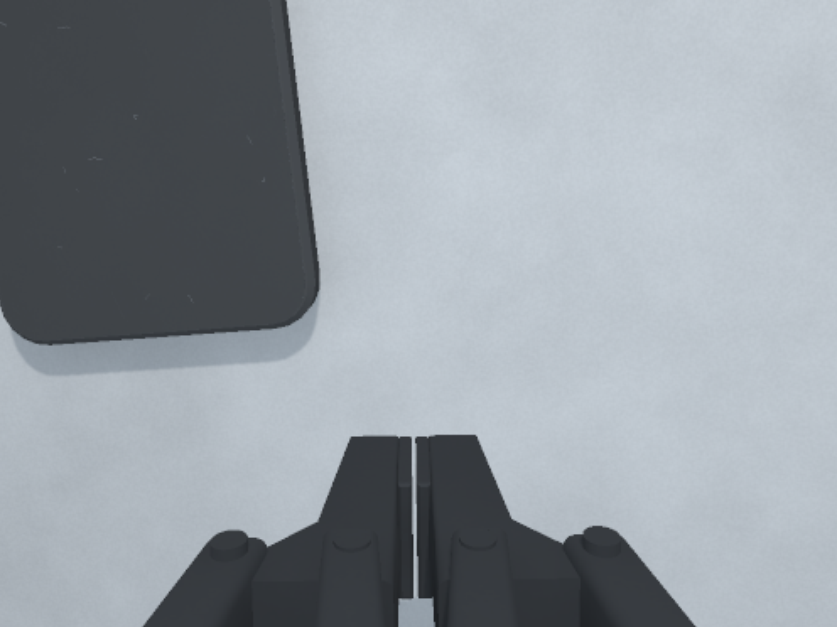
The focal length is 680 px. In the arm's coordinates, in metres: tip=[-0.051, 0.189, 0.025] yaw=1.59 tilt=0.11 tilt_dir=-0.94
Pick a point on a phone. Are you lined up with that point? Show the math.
Phone: at (122, 44)
Spot straight below the gripper: (428, 397)
Gap right in the image ≈ -0.065 m
Gap up in the image ≈ 0.083 m
Image right, in the arm's axes = (cos(yaw), sin(yaw)) = (cos(1.59), sin(1.59)) = (-0.019, 1.000)
Image up, in the arm's axes = (-sin(yaw), cos(yaw)) = (-1.000, -0.019)
Move = gap right × image right + gap up × image up = -0.065 × (-0.019, 1.000) + 0.083 × (-1.000, -0.019) = (-0.082, -0.067) m
New position = tip + move = (-0.051, 0.189) + (-0.082, -0.067) = (-0.133, 0.122) m
Length of the move = √((-0.082)² + (-0.067)²) = 0.106 m
Lined up (within 0.02 m)? 0.106 ≥ 0.02, so no
